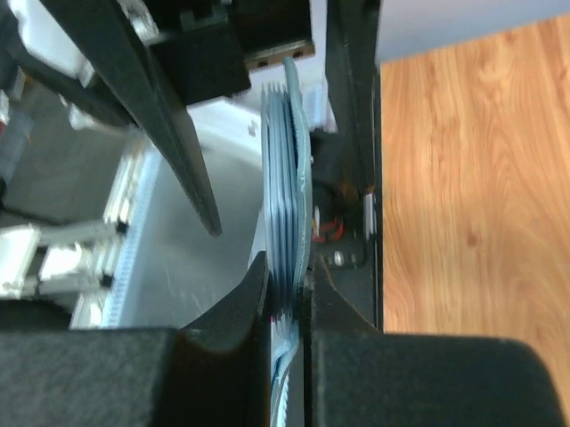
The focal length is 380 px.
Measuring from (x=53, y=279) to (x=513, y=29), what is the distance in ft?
3.120

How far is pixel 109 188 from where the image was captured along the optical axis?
2.332 metres

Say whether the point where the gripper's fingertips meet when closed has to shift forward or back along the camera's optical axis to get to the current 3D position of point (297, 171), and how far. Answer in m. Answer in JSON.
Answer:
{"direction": "back", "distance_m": 0.036}

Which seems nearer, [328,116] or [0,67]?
[0,67]

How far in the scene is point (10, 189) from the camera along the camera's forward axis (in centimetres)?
295.0

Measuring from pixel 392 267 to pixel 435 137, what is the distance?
0.682ft

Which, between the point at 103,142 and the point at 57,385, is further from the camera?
the point at 103,142

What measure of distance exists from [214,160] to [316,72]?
26.2cm

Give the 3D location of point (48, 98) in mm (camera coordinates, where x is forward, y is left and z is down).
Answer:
(3357, 2003, -982)

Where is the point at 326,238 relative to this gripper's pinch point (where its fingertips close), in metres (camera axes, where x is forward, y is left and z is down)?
(0.409, -0.058, 0.018)

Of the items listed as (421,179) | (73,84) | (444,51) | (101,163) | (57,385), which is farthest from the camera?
(101,163)

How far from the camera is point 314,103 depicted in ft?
2.275

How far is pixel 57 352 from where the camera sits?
34 millimetres

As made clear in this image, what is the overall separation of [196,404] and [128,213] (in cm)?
83.3

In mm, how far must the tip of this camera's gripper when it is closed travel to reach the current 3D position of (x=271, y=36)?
109

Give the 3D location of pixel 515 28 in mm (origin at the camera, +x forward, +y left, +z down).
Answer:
(568, -359, -288)

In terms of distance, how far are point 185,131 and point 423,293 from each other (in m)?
0.394

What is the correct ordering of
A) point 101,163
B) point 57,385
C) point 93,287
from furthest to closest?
point 101,163 > point 93,287 > point 57,385

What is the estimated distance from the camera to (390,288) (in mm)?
493

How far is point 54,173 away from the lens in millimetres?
2740

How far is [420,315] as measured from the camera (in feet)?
1.514

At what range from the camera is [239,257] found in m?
0.631

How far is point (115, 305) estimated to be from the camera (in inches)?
28.28

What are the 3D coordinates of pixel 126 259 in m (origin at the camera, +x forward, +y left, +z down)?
(0.757, 0.305, 0.088)

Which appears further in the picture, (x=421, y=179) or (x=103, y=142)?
(x=103, y=142)

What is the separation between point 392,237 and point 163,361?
51.4 cm

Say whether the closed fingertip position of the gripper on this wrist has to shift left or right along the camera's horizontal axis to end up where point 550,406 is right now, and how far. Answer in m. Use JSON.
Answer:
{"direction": "right", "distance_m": 0.018}
